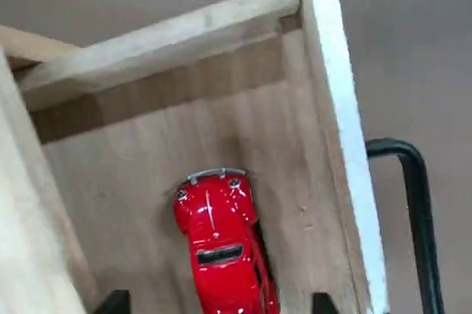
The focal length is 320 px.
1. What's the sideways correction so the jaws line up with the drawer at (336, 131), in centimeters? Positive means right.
4.8
